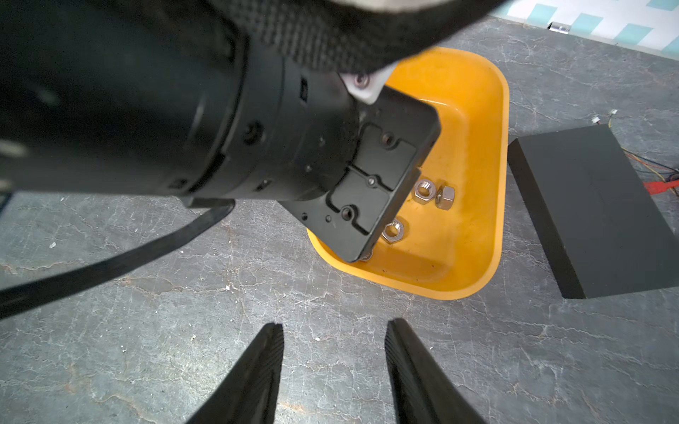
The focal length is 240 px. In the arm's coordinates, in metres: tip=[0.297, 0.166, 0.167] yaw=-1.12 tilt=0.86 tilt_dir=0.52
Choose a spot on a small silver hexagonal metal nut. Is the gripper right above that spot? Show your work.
Small silver hexagonal metal nut: at (401, 227)
Where the gripper would land: (346, 326)
Offset right in the picture ≈ 0.061 m
Offset up in the picture ≈ 0.094 m
Picture right, in the arm's axes = (cos(yaw), sin(yaw)) = (cos(-1.12), sin(-1.12)) = (0.436, -0.900)
Picture up, in the arm's axes = (-sin(yaw), cos(yaw)) = (0.900, 0.436)
Move = offset right * picture right + offset up * picture up = 0.061 * (0.436, -0.900) + 0.094 * (0.900, 0.436) = (0.111, -0.014) m
Goal = tip + move = (0.297, 0.166) + (0.111, -0.014) = (0.408, 0.152) m
Length of the move = sqrt(0.111^2 + (-0.014)^2) = 0.112 m
Lined up (within 0.02 m)? 0.112 >= 0.02, so no
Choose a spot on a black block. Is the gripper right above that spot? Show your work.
Black block: at (609, 242)
Where the gripper would land: (346, 326)
Offset right in the picture ≈ 0.250 m
Offset up in the picture ≈ 0.072 m
Picture right, in the arm's axes = (cos(yaw), sin(yaw)) = (cos(-1.12), sin(-1.12)) = (0.436, -0.900)
Picture up, in the arm's axes = (-sin(yaw), cos(yaw)) = (0.900, 0.436)
Move = offset right * picture right + offset up * picture up = 0.250 * (0.436, -0.900) + 0.072 * (0.900, 0.436) = (0.174, -0.194) m
Goal = tip + move = (0.297, 0.166) + (0.174, -0.194) = (0.471, -0.028) m
Length of the move = sqrt(0.174^2 + (-0.194)^2) = 0.261 m
Lined up (within 0.02 m)? 0.261 >= 0.02, so no
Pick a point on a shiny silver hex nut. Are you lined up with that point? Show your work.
Shiny silver hex nut: at (446, 192)
Where the gripper would land: (346, 326)
Offset right in the picture ≈ 0.108 m
Offset up in the picture ≈ 0.125 m
Picture right, in the arm's axes = (cos(yaw), sin(yaw)) = (cos(-1.12), sin(-1.12)) = (0.436, -0.900)
Picture up, in the arm's axes = (-sin(yaw), cos(yaw)) = (0.900, 0.436)
Move = offset right * picture right + offset up * picture up = 0.108 * (0.436, -0.900) + 0.125 * (0.900, 0.436) = (0.160, -0.043) m
Goal = tip + move = (0.297, 0.166) + (0.160, -0.043) = (0.457, 0.123) m
Length of the move = sqrt(0.160^2 + (-0.043)^2) = 0.166 m
Lined up (within 0.02 m)? 0.166 >= 0.02, so no
